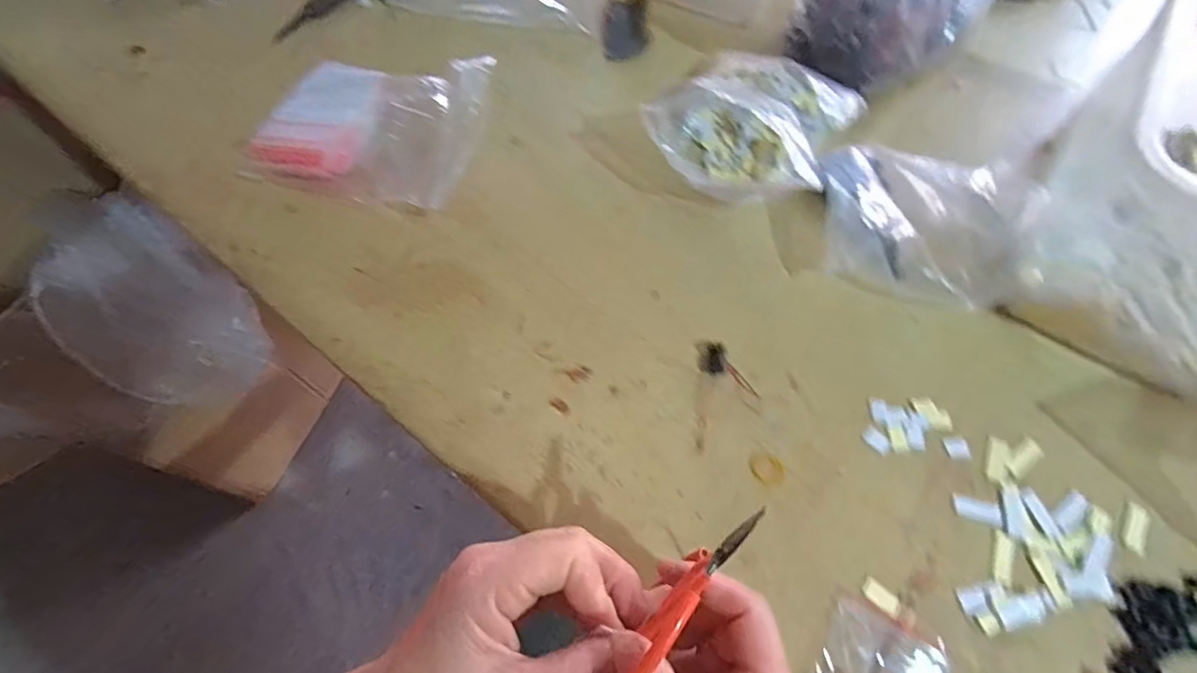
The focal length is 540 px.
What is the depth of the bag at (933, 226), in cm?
40.5
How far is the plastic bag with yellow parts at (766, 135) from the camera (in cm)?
44.4
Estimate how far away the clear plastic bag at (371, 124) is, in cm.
44.3
